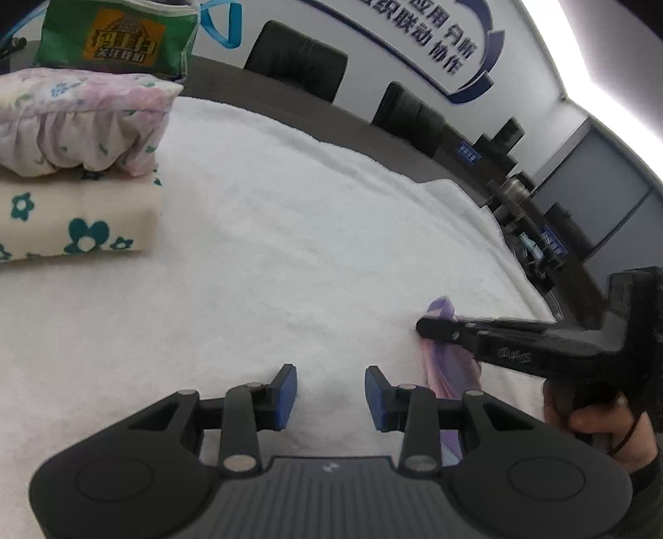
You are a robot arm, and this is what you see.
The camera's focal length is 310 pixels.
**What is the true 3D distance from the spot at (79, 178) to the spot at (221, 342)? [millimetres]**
The distance is about 120 millimetres.

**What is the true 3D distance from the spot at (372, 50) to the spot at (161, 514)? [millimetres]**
The distance is about 2890 millimetres.

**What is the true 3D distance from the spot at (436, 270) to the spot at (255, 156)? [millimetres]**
The distance is about 259 millimetres.

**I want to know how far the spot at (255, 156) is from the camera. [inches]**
Close to 12.0 inches.

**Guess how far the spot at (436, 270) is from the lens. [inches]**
Approximately 14.8 inches.

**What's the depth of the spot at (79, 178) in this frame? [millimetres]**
It's roughly 109 millimetres from the lens.

